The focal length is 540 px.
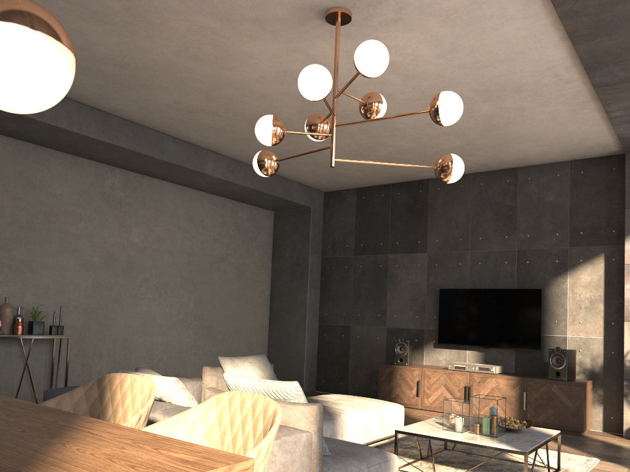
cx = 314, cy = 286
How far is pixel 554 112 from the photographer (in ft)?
16.2

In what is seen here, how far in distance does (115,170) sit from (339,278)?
345 cm

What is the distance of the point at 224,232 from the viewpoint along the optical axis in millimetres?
7700

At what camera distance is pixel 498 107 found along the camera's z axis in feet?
16.0

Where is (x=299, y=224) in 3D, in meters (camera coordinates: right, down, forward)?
(-0.24, -0.94, 8.25)

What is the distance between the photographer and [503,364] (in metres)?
6.59

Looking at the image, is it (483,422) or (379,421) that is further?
(379,421)

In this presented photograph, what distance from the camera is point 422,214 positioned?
7.37m

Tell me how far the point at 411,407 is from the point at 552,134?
3.48 m

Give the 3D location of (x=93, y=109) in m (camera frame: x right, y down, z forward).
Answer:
(-2.15, -1.72, 5.28)

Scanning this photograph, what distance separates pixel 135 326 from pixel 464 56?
4.66 meters

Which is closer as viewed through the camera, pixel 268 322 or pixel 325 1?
pixel 325 1

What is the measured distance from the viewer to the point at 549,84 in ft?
14.3

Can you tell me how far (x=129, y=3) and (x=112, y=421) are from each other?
2.72 meters

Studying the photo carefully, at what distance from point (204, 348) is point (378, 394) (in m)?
2.42

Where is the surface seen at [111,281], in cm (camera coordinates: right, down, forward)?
(-234, -5, 626)

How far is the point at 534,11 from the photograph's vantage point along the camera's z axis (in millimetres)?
3379

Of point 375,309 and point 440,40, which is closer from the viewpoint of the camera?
point 440,40

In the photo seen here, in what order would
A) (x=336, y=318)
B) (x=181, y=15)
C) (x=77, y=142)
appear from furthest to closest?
(x=336, y=318) → (x=77, y=142) → (x=181, y=15)

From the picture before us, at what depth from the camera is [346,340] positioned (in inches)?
313

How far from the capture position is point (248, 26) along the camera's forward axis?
3685mm

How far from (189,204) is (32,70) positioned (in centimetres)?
622

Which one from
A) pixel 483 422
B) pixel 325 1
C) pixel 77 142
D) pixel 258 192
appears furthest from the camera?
pixel 258 192
